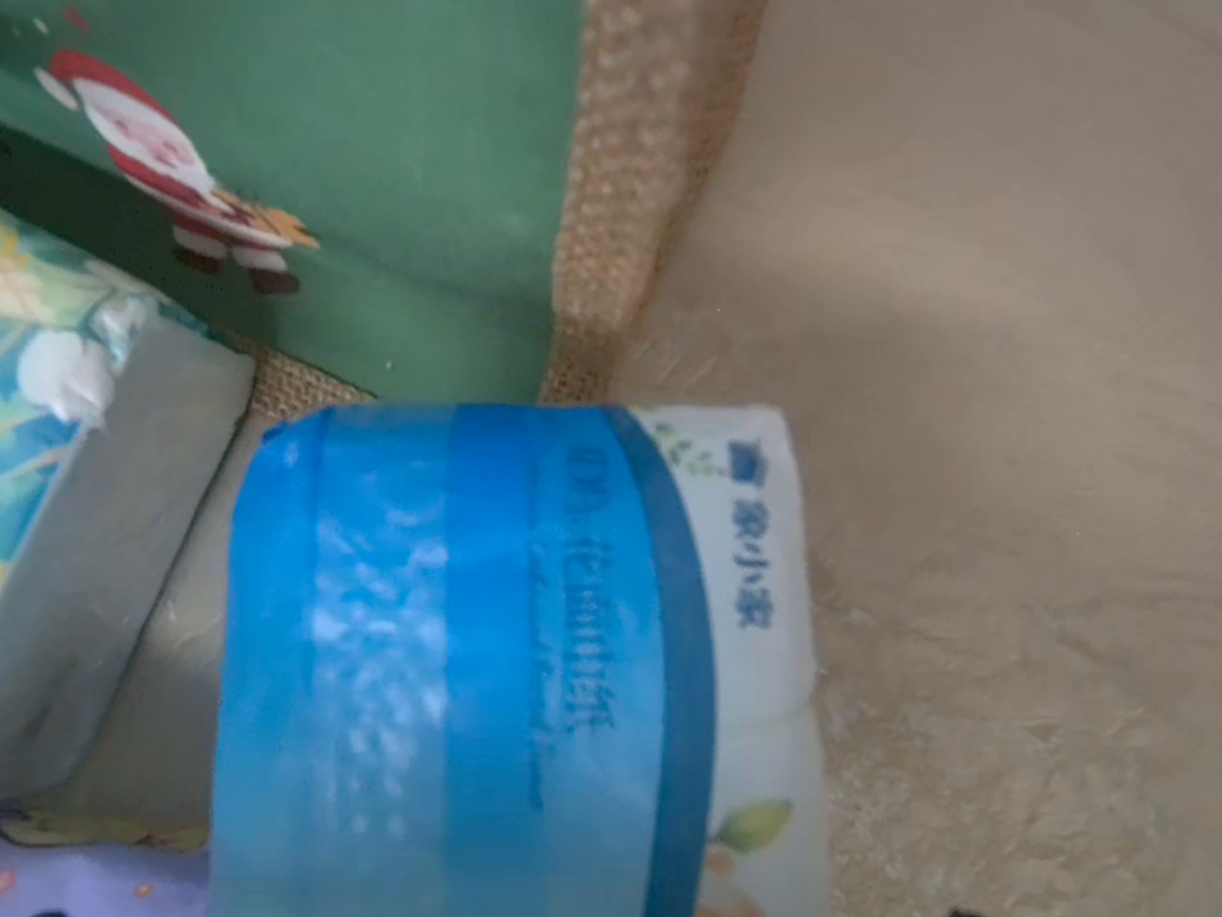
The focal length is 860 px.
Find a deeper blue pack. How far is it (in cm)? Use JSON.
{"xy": [448, 724], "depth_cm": 8.6}
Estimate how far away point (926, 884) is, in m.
0.172
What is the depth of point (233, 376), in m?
0.181
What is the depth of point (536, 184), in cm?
10.5
